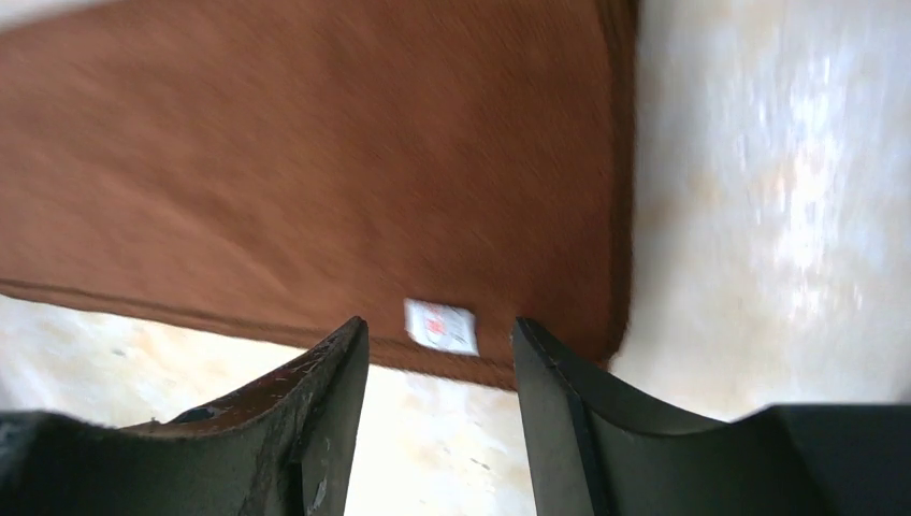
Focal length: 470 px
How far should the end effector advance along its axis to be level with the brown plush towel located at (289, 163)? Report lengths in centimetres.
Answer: 5.8 cm
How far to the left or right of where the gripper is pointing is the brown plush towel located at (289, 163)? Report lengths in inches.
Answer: 2.3 in left
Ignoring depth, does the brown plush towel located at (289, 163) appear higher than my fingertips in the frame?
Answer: yes
